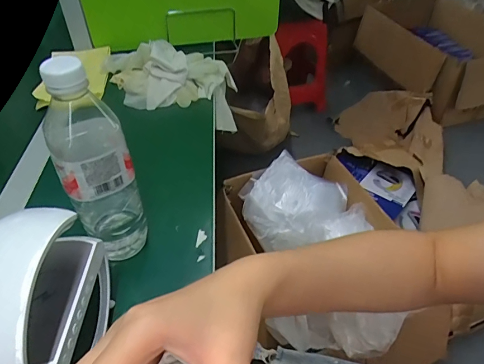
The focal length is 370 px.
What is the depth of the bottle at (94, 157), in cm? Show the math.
Edge pixels: (56, 56), (124, 260)
Actual size ≈ 21.2 cm
Apparent size = √((124 - 56)² + (260 - 56)²) = 215 px
Distance = focal length × actual size / apparent size = 370 × 21.2 / 215 = 36.5 cm
